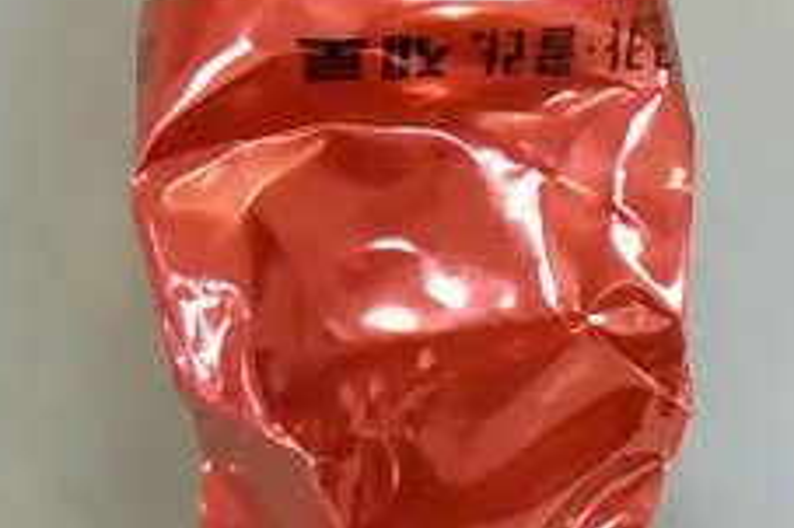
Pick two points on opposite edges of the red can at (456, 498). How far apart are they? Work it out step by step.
Real size ≈ 4.7 cm
Endpoints: (201, 498), (655, 498)
Size in the image = 655 − 201 = 454 px
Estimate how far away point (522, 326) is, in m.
0.120
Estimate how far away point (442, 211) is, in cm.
11.8
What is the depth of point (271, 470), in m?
0.123
